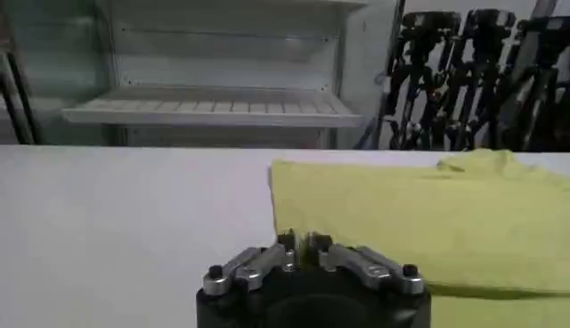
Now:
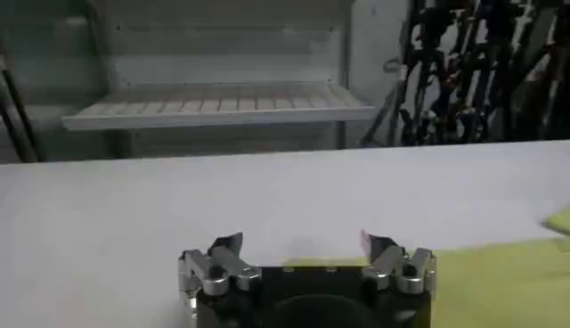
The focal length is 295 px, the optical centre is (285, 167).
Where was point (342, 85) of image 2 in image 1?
[334, 94]
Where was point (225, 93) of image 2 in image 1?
[221, 95]
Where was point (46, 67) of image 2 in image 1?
[52, 61]
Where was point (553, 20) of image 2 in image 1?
[536, 43]
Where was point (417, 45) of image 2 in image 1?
[407, 60]
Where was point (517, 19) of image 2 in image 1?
[503, 40]
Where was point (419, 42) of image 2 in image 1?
[409, 57]
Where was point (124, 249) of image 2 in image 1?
[104, 217]
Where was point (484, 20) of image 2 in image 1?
[470, 40]
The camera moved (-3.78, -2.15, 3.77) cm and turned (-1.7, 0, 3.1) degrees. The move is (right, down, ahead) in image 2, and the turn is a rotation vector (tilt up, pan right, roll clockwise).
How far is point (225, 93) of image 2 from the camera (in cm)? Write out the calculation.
In image 1: (221, 95)
Lens distortion: small
Corrected for the turn = (221, 95) rotated by (1.7, 0, -3.1) degrees = (216, 89)
Disparity in x = 216 - 225 = -9 px, too small to triangulate
Estimated depth: about 105.3 cm
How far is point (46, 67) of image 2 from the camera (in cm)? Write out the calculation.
In image 1: (52, 61)
Lens distortion: small
Corrected for the turn = (52, 61) rotated by (1.7, 0, -3.1) degrees = (44, 64)
Disparity in y = 64 - 67 = -3 px, too small to triangulate
Estimated depth: about 77.8 cm
